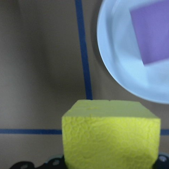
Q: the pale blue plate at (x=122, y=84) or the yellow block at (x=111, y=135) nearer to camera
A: yellow block
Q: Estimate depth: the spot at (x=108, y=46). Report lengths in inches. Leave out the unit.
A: 8.8
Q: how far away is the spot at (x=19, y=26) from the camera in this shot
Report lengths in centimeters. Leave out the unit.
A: 26.2
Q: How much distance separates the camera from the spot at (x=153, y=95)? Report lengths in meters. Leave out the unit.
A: 0.217
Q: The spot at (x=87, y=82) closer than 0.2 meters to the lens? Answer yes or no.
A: No
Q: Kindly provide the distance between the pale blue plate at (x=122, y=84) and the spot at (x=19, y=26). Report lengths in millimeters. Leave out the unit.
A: 183
